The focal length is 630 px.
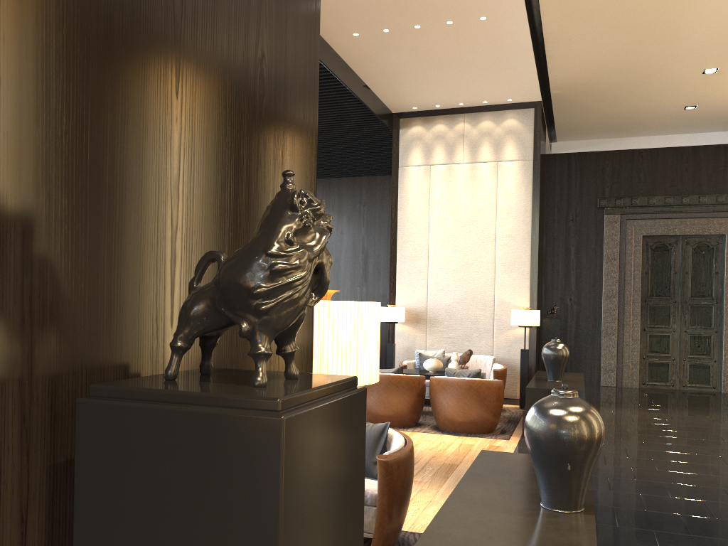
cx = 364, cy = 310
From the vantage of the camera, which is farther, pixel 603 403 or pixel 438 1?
pixel 603 403

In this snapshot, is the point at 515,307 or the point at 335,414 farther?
the point at 515,307

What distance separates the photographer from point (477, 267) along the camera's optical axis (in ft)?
29.2

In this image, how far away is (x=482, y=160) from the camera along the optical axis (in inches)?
349

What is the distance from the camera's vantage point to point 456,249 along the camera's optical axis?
9.00 m

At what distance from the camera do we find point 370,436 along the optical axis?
358 centimetres

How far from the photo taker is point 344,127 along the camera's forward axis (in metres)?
9.22

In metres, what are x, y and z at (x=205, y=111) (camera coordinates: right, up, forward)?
(-0.24, 0.30, 0.96)

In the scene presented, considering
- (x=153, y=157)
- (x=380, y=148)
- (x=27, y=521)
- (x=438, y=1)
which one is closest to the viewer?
(x=27, y=521)

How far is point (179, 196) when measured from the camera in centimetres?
90

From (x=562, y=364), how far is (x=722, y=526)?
324cm

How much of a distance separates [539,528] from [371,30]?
5.68m

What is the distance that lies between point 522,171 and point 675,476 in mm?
4905

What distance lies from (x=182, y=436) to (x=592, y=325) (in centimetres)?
1144

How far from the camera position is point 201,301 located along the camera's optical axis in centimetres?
70

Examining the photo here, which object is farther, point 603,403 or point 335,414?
point 603,403

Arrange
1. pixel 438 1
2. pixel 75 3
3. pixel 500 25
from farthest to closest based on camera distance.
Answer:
pixel 500 25
pixel 438 1
pixel 75 3

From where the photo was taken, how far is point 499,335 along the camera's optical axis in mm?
8792

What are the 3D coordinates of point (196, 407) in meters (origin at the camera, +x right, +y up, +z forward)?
(-0.16, -0.09, 0.61)

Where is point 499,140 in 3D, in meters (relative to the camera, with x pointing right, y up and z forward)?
(1.89, 2.38, 8.80)

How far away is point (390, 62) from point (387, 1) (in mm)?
1478

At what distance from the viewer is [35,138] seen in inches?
26.0

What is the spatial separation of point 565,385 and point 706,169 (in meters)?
9.91
